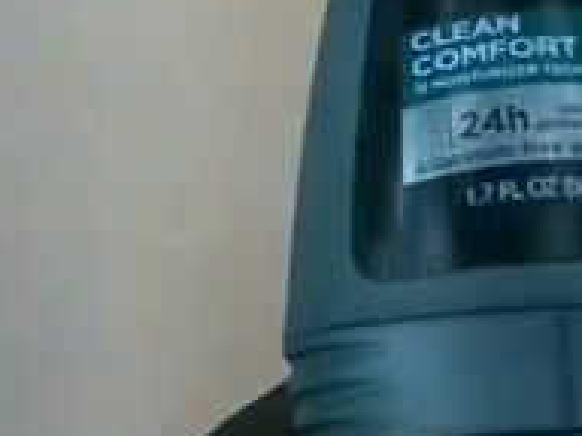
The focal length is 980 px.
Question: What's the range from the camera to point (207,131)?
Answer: Approximately 156 millimeters.

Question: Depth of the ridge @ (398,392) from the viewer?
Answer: Approximately 75 millimeters.

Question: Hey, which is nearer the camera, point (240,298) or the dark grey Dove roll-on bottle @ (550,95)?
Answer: The dark grey Dove roll-on bottle @ (550,95).

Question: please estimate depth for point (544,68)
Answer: Approximately 80 millimeters.

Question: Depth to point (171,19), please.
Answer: Approximately 159 millimeters.

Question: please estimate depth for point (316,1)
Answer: Approximately 156 millimeters.

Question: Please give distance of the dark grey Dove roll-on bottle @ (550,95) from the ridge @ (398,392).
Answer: Approximately 27 millimeters.

